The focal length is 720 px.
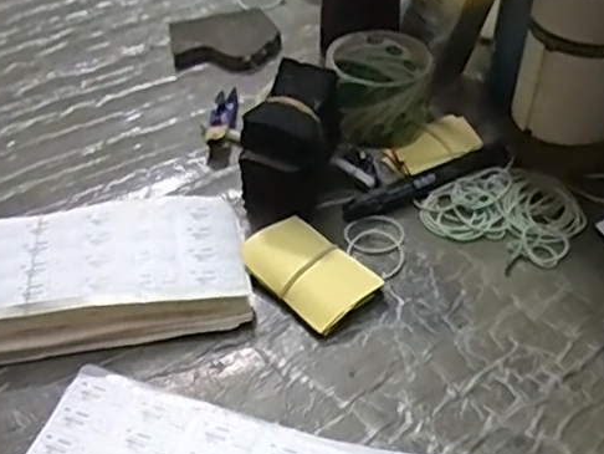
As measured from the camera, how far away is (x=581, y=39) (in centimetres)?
51.2

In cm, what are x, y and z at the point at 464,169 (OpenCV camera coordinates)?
(12.8, -4.5, 57.8)

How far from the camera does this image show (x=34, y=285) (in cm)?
46.4

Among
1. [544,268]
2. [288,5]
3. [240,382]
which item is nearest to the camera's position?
[240,382]

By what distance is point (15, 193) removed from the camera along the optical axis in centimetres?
59.0

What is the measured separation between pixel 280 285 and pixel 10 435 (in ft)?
0.64

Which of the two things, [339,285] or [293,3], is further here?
[293,3]

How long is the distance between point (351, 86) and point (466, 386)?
25.2 centimetres

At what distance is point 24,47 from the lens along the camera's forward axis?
75.4cm

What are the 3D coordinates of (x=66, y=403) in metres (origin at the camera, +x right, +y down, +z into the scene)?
(-0.147, 0.110, 0.441)

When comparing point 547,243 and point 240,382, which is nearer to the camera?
point 240,382

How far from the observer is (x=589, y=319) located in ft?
1.59

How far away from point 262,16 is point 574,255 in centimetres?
40.2

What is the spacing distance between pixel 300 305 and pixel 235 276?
4.8cm

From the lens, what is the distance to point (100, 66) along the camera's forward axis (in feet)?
2.37

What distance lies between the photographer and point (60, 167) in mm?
612

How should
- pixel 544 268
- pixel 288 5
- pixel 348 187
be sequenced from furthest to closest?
pixel 288 5 > pixel 348 187 > pixel 544 268

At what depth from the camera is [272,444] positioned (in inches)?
16.59

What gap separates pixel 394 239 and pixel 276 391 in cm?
15.7

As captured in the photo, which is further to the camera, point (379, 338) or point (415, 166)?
point (415, 166)

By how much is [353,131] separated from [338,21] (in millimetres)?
125

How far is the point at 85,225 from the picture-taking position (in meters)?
0.50

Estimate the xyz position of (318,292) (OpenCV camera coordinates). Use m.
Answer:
(0.011, 0.045, 0.489)
